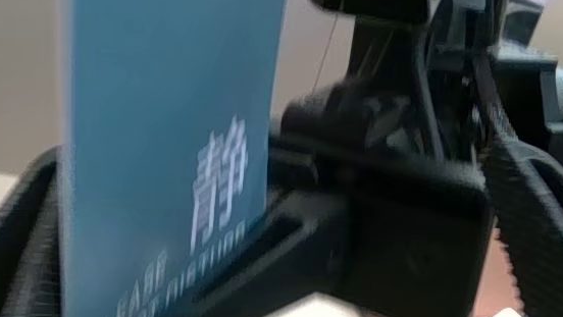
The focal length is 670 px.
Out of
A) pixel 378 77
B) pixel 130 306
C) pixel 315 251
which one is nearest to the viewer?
pixel 130 306

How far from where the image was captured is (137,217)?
13.1 cm

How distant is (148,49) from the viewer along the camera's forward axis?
0.388ft

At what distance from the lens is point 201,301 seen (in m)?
0.170

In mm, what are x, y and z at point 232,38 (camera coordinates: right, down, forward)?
(-12, -27, 152)

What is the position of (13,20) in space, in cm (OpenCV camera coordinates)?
(-47.1, -24.2, 115.1)

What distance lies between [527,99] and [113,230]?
218mm

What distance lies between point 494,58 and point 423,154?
0.064 meters

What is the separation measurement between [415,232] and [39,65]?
1095mm

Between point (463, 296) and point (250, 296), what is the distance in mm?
77

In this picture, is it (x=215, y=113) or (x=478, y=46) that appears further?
(x=478, y=46)

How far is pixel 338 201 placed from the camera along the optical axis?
0.217 m

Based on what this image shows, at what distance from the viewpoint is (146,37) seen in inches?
4.62

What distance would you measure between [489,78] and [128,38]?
191 mm

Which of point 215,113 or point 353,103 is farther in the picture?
point 353,103

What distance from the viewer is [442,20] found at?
9.64 inches

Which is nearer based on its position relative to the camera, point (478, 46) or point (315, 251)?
point (315, 251)

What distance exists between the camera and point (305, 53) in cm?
110.1

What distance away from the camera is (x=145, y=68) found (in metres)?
0.119

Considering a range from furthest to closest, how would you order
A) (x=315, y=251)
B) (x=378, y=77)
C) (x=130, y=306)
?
1. (x=378, y=77)
2. (x=315, y=251)
3. (x=130, y=306)

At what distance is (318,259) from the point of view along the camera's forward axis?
20.3 cm

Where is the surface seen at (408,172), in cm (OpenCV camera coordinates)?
(4.0, 0.5, 21.7)

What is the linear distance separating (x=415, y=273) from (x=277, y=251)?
0.178ft
